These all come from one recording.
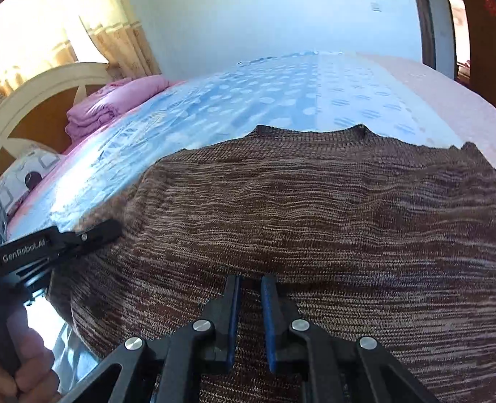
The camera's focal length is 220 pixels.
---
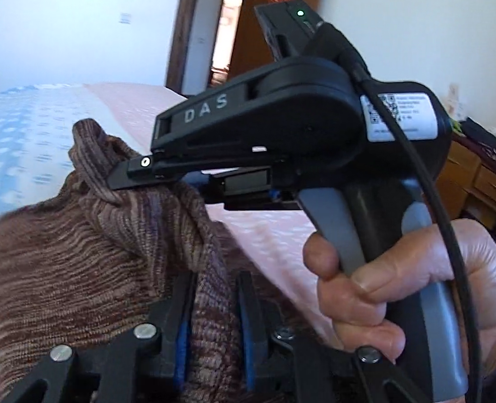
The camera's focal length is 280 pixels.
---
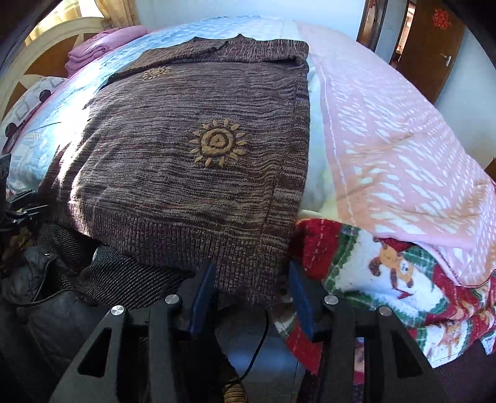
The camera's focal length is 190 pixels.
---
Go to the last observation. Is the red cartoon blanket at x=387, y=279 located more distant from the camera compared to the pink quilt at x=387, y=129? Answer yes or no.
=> no
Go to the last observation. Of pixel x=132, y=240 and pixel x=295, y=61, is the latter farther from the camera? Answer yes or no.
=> yes
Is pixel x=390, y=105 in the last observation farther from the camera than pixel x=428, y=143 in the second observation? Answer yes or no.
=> yes
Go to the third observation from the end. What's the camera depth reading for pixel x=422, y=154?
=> approximately 16.5 centimeters
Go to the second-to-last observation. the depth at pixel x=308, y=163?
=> approximately 10.9 centimeters
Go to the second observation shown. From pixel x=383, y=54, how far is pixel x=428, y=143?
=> approximately 210.2 centimeters
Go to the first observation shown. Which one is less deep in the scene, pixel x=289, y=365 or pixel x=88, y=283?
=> pixel x=289, y=365
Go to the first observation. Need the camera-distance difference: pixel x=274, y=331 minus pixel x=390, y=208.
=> approximately -5.9 centimeters
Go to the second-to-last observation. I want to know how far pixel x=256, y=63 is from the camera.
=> approximately 246.4 centimeters
